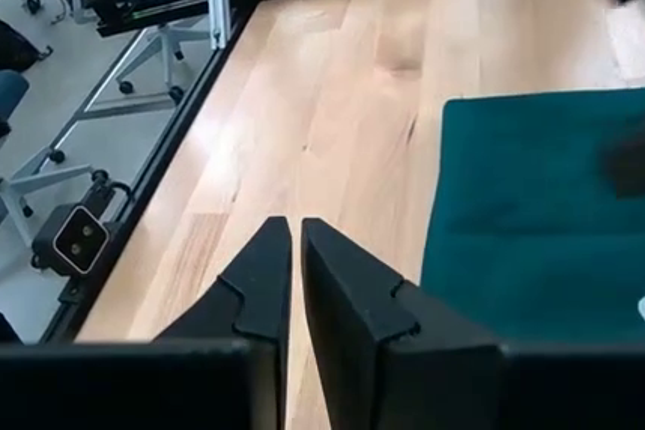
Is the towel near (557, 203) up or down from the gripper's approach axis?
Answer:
down
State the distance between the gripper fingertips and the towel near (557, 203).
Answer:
25.4 centimetres
